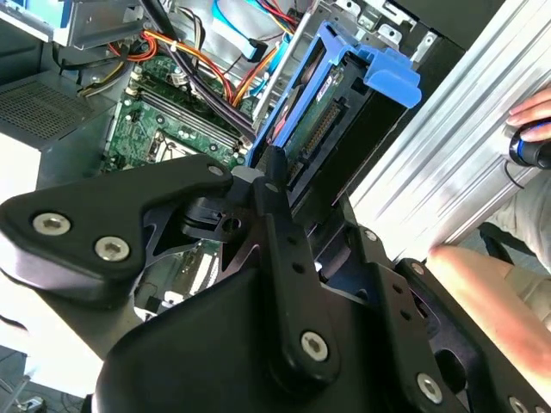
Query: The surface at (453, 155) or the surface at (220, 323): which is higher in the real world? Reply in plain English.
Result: The surface at (220, 323) is higher.
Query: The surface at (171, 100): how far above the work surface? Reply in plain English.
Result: Its height is 3.6 cm.
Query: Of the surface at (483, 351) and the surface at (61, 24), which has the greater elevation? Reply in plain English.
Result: It's the surface at (483, 351).
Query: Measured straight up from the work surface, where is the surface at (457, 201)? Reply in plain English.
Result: Its height is 0.0 cm.
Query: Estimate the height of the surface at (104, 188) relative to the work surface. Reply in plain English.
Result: It's 35.5 cm up.
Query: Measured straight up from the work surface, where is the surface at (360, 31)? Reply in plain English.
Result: Its height is 15.1 cm.
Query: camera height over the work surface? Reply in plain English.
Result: It's 42.3 cm up.
